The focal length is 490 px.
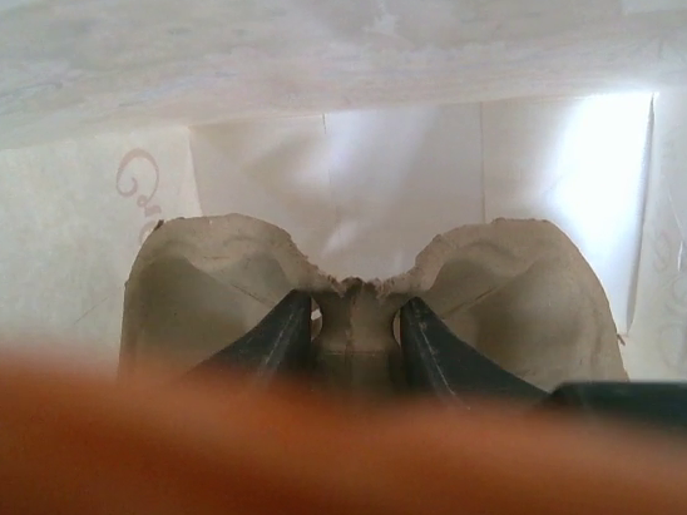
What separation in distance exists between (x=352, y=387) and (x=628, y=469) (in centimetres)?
10.2

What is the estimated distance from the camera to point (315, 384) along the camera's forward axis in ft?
0.424

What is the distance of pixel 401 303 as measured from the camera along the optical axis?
0.447ft

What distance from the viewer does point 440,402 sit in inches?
2.89

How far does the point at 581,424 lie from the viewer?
1.29 inches

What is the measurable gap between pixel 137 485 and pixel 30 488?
14 mm

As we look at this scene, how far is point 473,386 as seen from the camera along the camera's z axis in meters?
0.080

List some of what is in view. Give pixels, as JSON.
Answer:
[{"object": "carrier", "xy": [186, 288]}]

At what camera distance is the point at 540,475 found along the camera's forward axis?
0.132 ft

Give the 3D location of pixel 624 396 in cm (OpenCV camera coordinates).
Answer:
(2.0, 1.0, 3.3)

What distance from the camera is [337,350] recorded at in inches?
5.16

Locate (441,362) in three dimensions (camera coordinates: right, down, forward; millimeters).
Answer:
(18, 20, 91)

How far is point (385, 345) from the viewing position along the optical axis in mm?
132
